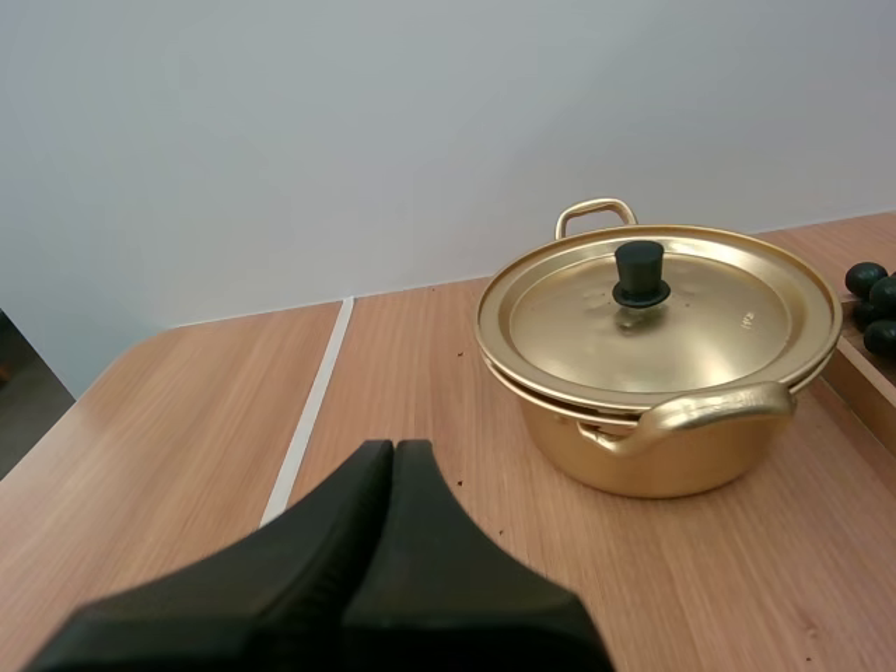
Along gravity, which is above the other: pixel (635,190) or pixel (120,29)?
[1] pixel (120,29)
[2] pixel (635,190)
[1] pixel (120,29)
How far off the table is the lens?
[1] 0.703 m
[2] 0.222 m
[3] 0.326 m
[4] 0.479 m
[2] 0.222 m
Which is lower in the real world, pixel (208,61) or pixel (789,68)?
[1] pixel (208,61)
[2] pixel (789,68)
[2] pixel (789,68)
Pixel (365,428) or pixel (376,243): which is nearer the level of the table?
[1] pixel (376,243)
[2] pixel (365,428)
[2] pixel (365,428)
